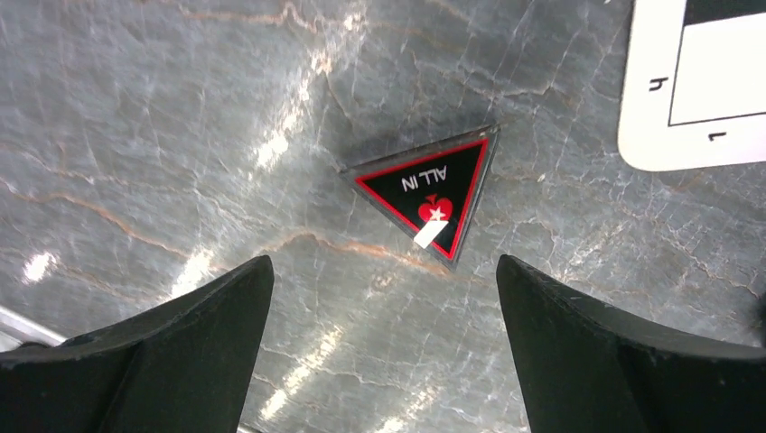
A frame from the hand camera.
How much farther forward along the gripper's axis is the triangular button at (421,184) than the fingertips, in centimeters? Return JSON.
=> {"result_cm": 3.7}
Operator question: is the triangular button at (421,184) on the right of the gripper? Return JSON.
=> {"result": true}
